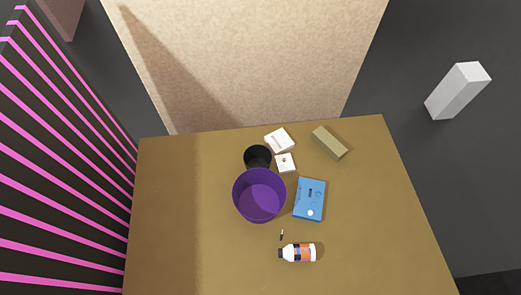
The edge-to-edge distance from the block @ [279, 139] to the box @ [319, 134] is 8 cm.
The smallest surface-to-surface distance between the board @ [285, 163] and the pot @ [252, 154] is 3 cm.
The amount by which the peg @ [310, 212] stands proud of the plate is 1 cm.
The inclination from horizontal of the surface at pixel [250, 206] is 0 degrees.
